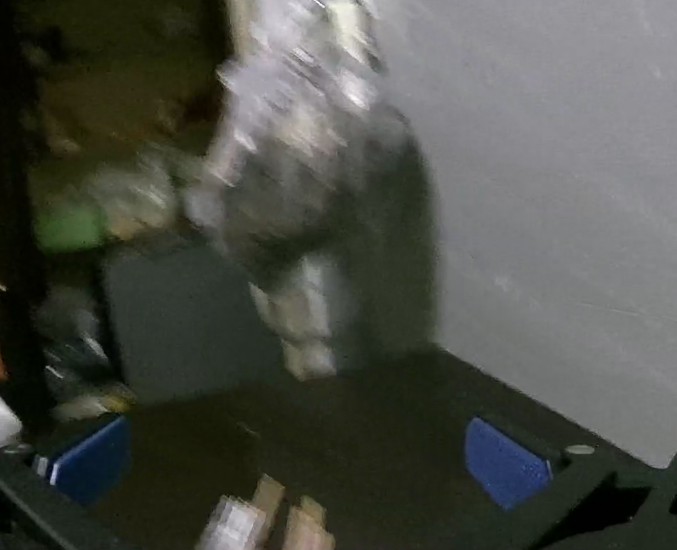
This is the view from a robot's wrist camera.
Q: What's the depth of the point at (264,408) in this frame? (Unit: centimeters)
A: 53 cm
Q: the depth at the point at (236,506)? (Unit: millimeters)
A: 353 mm
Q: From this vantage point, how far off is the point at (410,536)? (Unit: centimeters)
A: 30 cm
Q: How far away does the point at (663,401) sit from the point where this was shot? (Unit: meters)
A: 0.30 m
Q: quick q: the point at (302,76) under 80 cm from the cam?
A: yep
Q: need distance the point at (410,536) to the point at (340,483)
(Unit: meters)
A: 0.09 m
